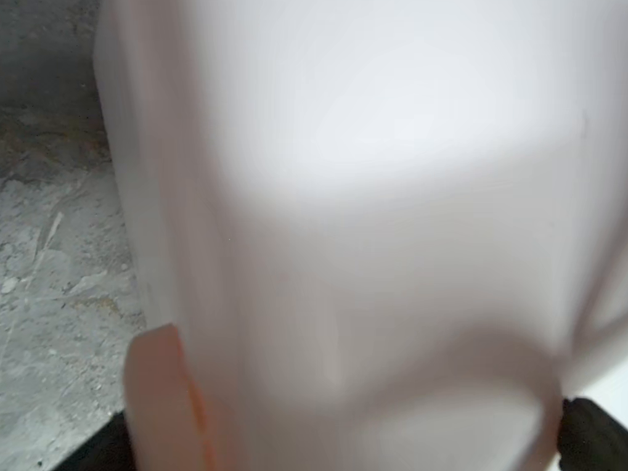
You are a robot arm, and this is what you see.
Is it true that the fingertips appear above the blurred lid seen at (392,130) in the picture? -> no
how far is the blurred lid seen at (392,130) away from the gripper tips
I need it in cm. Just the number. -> 6.9
